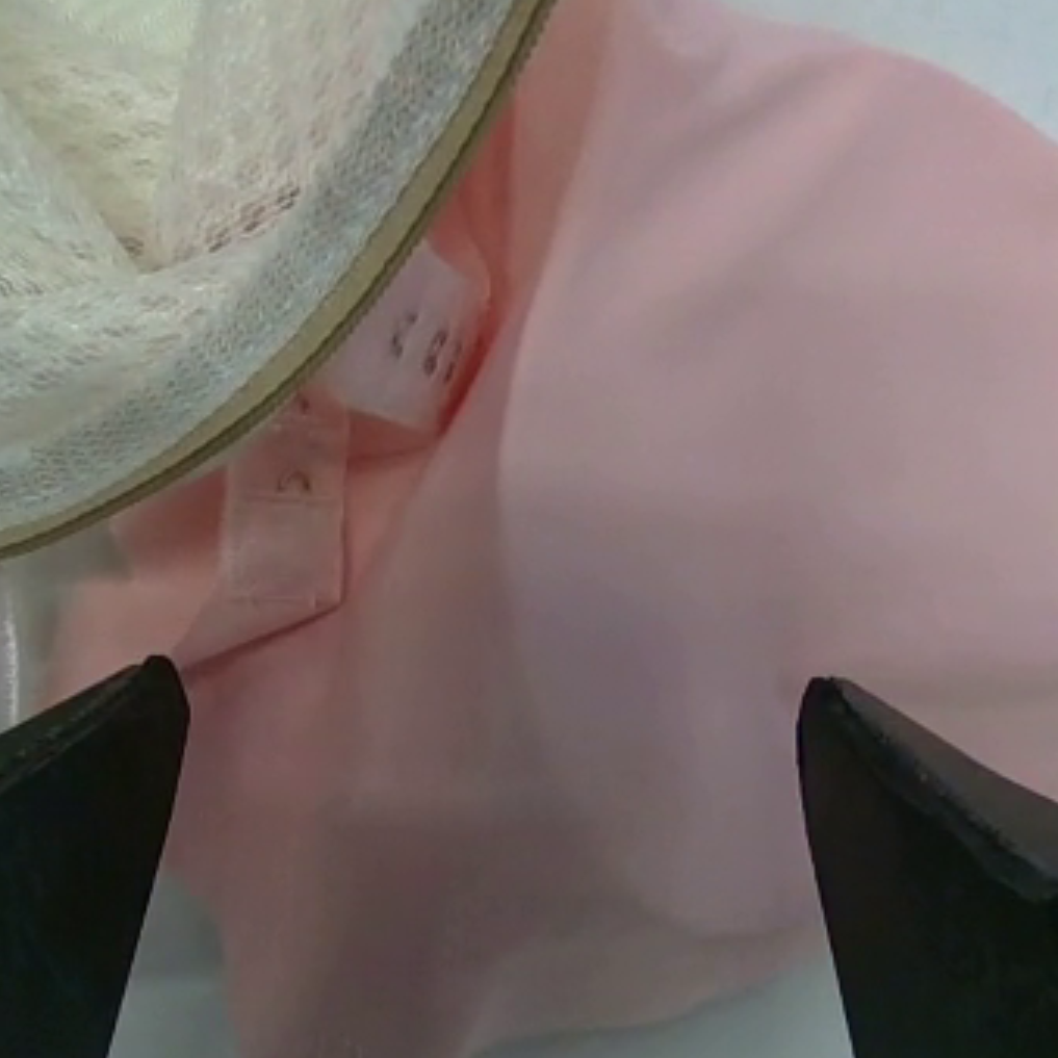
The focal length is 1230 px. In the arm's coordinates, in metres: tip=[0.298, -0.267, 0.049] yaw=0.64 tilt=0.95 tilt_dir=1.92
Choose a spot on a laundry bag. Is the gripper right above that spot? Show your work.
Laundry bag: at (251, 241)
Where the gripper would land: (428, 680)
Gap right in the picture ≈ -0.032 m
Gap up in the picture ≈ 0.049 m
Picture right, in the arm's axes = (cos(yaw), sin(yaw)) = (cos(0.64), sin(0.64)) = (0.802, 0.597)
Picture up, in the arm's axes = (-sin(yaw), cos(yaw)) = (-0.597, 0.802)
Move = gap right × picture right + gap up × picture up = -0.032 × (0.802, 0.597) + 0.049 × (-0.597, 0.802) = (-0.055, 0.020) m
Target = tip + move = (0.298, -0.267) + (-0.055, 0.020) = (0.243, -0.247) m
Distance to move = √((-0.055)² + 0.020²) = 0.059 m
Lined up (within 0.02 m)? 0.059 ≥ 0.02, so no
